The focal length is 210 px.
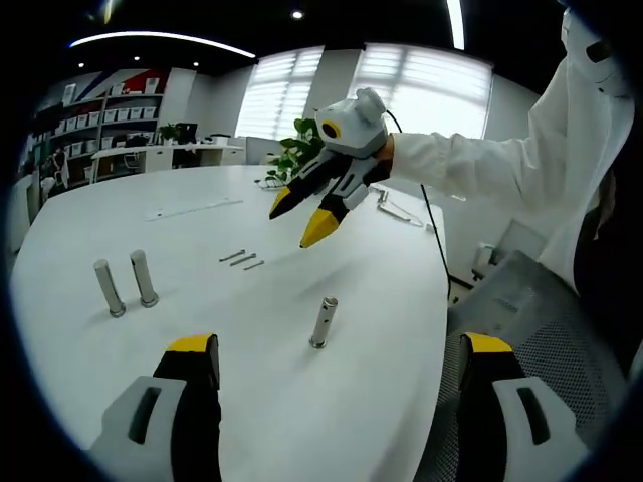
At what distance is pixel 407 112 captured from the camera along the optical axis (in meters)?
2.047

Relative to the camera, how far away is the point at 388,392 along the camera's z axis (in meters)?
0.171

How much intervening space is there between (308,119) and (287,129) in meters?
2.580

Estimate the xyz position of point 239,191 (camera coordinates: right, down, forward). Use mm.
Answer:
(-317, -179, 639)

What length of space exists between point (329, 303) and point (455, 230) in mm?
2368

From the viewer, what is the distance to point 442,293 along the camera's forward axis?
378mm

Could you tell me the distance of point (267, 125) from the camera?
3076 millimetres

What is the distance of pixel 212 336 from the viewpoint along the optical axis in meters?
0.091

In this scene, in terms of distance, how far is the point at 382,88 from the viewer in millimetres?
2078

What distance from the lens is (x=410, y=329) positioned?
0.871 ft

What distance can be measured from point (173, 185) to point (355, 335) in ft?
2.396

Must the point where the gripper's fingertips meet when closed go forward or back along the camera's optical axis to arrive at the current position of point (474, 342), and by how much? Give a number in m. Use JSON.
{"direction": "back", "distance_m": 0.034}

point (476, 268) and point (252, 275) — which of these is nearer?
point (252, 275)

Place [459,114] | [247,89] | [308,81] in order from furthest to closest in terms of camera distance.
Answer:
[247,89], [308,81], [459,114]

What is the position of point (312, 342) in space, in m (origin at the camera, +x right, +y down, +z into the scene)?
(-0.024, 0.104, 0.208)

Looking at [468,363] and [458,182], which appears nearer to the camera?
[468,363]

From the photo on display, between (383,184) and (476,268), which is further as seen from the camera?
(383,184)

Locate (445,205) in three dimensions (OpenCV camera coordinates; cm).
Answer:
(122.2, -44.3, 210.9)

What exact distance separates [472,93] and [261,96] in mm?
3374

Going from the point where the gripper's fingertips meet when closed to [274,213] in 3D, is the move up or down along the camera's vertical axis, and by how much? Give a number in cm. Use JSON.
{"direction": "up", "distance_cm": 9.9}

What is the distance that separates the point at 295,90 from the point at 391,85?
153.5 cm

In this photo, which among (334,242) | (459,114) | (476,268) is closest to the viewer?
(334,242)

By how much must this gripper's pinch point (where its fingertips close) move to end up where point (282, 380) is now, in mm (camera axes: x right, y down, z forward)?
(-51, 64, 46)

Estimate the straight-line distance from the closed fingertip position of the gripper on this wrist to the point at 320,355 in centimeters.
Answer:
10.2

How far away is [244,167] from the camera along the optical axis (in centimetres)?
112.0

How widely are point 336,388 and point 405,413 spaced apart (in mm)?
74

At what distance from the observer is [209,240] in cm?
33.4
